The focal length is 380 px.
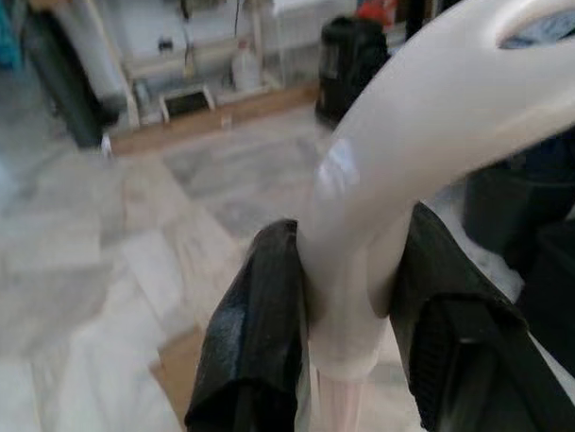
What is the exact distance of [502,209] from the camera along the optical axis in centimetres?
92.0

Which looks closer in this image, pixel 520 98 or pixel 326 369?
pixel 520 98

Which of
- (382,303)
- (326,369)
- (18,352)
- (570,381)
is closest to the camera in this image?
(382,303)

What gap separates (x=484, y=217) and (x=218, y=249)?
0.742 m

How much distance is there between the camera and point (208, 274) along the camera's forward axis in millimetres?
1068

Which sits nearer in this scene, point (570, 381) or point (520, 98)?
point (520, 98)

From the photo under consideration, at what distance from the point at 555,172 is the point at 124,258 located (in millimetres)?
1179

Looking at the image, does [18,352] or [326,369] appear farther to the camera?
[18,352]

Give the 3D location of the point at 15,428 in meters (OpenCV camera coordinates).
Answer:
(-0.595, 0.465, 0.830)

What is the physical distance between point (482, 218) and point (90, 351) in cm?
104.9

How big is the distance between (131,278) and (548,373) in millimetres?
1152

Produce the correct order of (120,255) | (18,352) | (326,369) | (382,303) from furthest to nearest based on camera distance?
(120,255) → (18,352) → (326,369) → (382,303)

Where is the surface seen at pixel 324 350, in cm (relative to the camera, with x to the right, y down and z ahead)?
(0.9, 3.3, 9.4)

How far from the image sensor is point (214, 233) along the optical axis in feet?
3.917

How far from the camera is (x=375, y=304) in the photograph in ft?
0.252

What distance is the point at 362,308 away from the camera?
0.077 meters

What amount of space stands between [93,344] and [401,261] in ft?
3.469

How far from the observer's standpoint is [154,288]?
1051 millimetres

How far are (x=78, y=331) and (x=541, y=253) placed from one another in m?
1.113

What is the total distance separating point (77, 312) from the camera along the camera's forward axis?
1022 mm

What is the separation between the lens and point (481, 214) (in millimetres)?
978

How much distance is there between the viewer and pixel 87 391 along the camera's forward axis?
0.863 metres

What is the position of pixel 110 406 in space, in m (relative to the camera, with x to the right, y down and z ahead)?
(-0.392, 0.421, 0.837)
